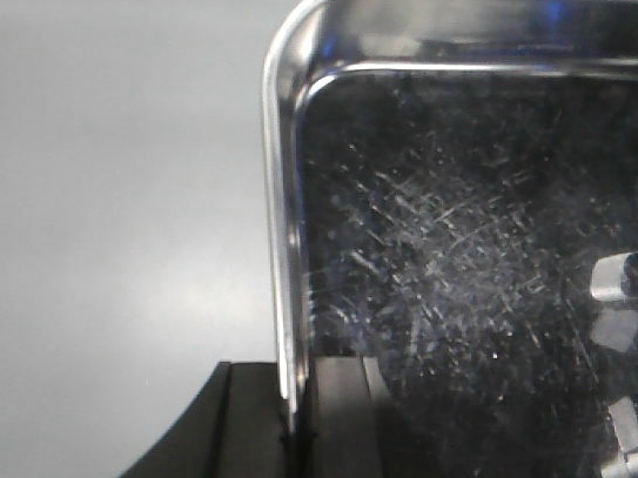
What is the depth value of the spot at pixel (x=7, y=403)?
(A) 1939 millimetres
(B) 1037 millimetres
B
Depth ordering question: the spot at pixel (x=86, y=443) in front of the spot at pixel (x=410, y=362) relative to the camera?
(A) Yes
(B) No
B
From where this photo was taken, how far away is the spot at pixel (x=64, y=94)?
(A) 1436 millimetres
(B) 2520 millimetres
A
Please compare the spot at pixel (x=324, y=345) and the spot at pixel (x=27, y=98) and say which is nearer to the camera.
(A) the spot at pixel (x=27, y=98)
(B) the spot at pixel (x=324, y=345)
B
